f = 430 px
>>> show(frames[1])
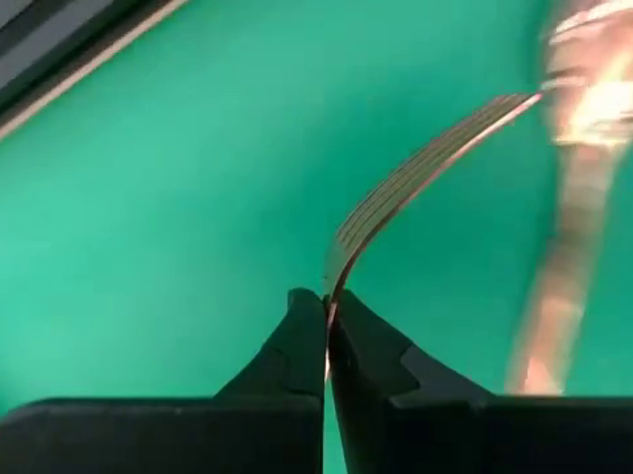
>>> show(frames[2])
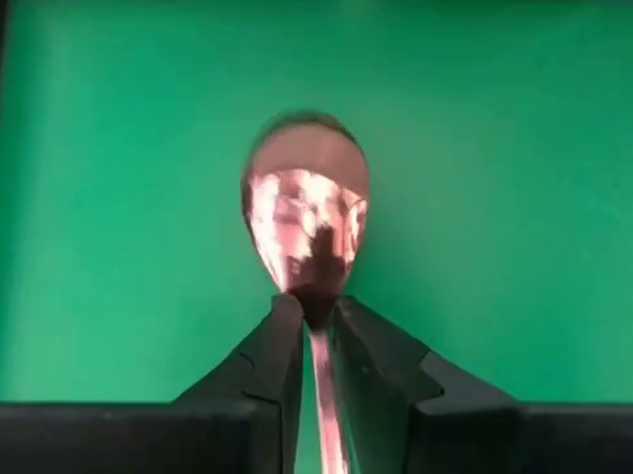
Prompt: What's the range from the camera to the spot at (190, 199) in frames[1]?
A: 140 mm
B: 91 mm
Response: A

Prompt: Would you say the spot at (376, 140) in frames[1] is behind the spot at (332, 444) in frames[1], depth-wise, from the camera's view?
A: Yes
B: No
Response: B

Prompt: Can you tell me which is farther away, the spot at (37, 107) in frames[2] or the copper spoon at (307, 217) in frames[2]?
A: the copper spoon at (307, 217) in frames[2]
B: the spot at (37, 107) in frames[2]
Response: B

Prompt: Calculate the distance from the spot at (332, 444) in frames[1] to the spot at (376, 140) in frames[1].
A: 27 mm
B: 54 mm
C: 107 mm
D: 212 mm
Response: C

